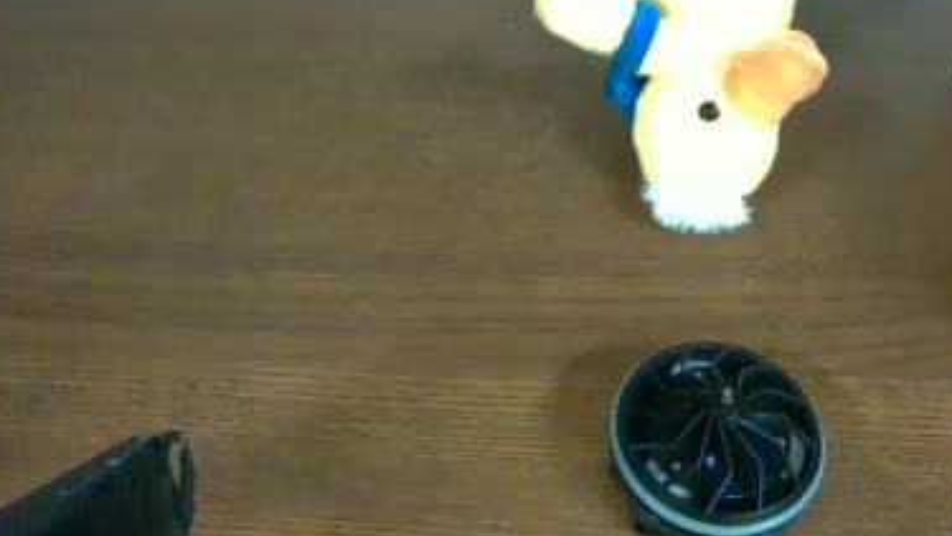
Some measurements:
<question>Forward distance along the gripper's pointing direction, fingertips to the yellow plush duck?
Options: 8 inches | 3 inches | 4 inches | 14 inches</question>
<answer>8 inches</answer>
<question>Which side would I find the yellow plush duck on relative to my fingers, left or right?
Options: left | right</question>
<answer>right</answer>
